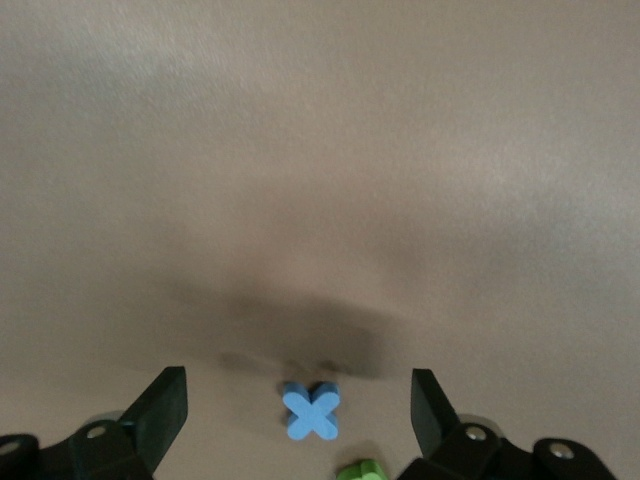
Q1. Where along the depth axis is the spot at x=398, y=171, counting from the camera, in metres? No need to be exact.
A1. roughly 0.15 metres

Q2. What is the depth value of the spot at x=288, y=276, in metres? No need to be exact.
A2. roughly 0.16 metres

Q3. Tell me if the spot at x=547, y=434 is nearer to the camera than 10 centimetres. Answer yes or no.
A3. no

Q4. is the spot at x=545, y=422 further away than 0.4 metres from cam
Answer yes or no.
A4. no

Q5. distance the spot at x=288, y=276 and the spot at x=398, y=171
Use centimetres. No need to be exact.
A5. roughly 6 centimetres

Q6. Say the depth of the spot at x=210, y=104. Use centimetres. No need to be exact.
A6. roughly 14 centimetres

